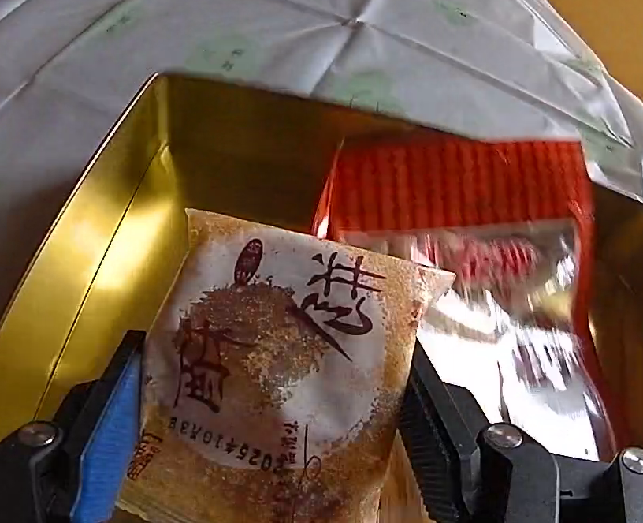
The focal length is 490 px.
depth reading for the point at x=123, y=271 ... 8 inches
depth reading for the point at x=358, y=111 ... 8 inches
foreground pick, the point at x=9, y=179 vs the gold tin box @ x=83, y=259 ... The gold tin box @ x=83, y=259
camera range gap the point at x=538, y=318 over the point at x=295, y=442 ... 5 inches
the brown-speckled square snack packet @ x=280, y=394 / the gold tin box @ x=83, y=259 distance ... 5 inches
